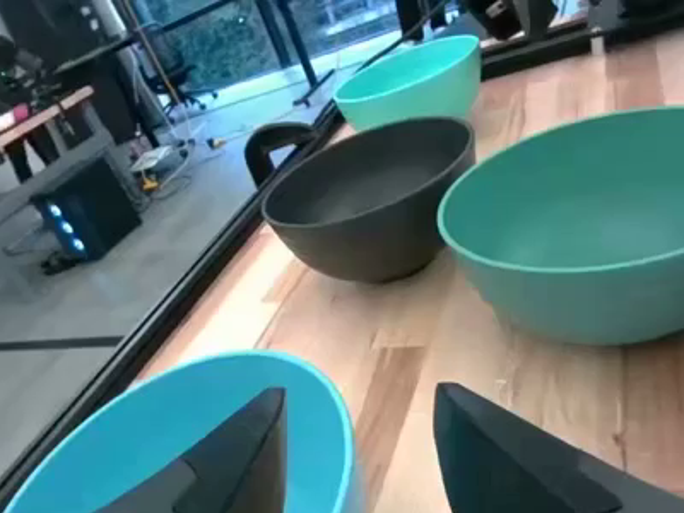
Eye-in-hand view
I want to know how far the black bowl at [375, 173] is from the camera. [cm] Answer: 43.8 cm
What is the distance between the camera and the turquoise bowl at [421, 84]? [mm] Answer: 506 mm
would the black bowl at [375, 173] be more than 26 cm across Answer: No
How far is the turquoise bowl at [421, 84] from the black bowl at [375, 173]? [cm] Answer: 13.1 cm
